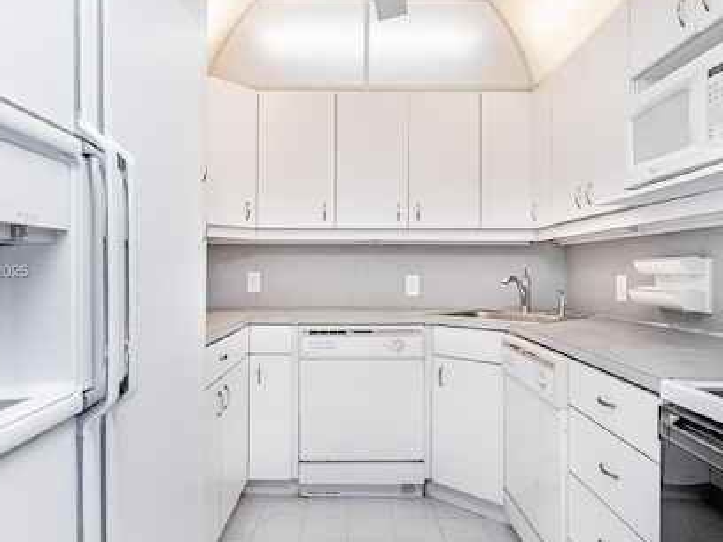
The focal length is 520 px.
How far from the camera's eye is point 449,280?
317 cm

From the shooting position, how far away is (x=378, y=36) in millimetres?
3064

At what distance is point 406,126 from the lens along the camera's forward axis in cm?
291

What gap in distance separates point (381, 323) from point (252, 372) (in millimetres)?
686

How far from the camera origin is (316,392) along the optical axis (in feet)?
8.55

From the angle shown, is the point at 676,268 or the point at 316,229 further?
the point at 316,229

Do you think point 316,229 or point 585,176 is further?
point 316,229

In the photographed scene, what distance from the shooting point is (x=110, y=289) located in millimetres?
735

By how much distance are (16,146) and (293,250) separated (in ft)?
8.52

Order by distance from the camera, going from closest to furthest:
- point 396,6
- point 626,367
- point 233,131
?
1. point 626,367
2. point 396,6
3. point 233,131

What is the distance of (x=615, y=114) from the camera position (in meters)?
1.93

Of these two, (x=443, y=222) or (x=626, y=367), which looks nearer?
(x=626, y=367)

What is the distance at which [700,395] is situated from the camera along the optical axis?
3.33 ft

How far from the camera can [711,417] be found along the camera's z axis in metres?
0.97

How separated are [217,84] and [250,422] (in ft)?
5.68

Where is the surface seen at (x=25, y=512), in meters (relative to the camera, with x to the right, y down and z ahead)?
(-0.39, 0.28, 0.62)

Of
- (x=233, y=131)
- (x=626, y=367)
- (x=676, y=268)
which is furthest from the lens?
(x=233, y=131)

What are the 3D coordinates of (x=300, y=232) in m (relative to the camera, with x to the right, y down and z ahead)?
(-0.34, -0.21, 2.93)

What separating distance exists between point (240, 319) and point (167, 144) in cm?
150

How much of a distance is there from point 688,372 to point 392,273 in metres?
2.08

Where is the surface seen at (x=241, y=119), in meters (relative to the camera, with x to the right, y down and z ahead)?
(-0.64, -0.82, 2.83)

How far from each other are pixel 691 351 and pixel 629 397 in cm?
36

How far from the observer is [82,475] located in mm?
738
